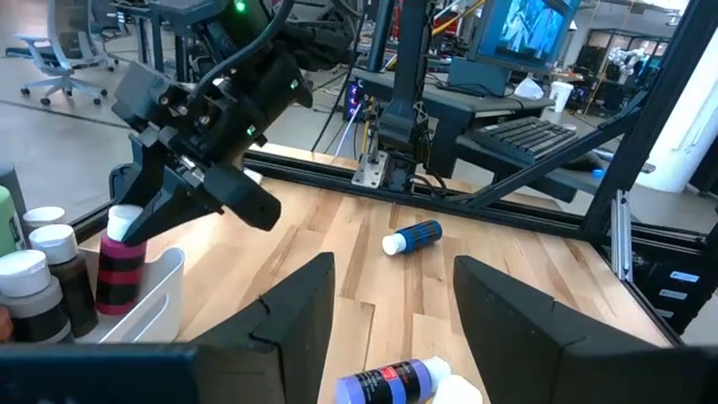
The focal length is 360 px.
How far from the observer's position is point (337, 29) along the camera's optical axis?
337 millimetres

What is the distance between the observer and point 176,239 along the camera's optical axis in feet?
1.535

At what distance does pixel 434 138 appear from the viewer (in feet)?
3.195

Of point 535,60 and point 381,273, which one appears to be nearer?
point 381,273

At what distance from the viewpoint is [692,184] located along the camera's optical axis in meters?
3.635

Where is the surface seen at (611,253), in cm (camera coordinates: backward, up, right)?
(-59.4, -7.9, 41.2)

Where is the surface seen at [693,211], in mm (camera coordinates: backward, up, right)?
(-3280, -55, 3026)

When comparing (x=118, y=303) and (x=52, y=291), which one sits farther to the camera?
(x=118, y=303)

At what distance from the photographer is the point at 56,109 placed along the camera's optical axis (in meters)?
3.137

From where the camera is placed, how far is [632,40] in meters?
4.139

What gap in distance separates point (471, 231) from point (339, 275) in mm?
269

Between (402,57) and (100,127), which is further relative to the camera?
(100,127)

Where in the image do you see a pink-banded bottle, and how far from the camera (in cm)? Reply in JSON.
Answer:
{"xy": [121, 269], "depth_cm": 30.2}

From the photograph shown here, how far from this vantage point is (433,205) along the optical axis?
661 mm

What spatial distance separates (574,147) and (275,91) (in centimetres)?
51.8

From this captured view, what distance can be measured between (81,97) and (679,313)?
4548 mm

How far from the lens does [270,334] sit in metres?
0.061

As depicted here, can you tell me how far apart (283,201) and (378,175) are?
18.1cm
